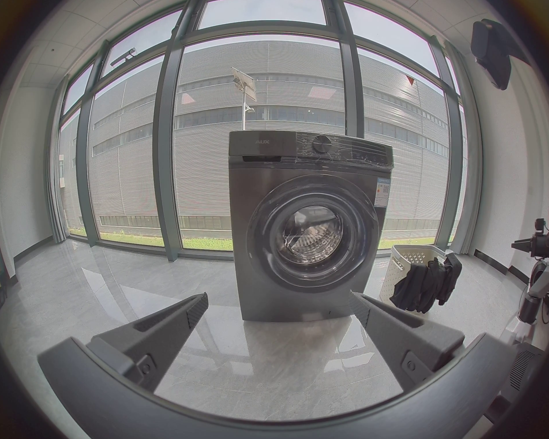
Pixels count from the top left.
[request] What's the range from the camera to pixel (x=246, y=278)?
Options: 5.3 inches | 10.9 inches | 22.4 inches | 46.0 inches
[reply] 22.4 inches
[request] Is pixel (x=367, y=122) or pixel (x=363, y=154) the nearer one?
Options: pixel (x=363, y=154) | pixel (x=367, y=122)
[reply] pixel (x=363, y=154)
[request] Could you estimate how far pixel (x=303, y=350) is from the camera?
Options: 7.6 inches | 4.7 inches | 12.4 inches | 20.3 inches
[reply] 20.3 inches
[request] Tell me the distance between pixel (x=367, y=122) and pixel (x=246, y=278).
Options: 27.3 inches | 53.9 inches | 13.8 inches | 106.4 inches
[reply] 53.9 inches
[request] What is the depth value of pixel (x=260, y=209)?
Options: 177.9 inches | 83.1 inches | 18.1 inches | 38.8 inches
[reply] 18.1 inches
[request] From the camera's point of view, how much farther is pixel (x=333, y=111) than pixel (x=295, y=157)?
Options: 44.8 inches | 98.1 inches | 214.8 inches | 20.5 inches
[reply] 20.5 inches
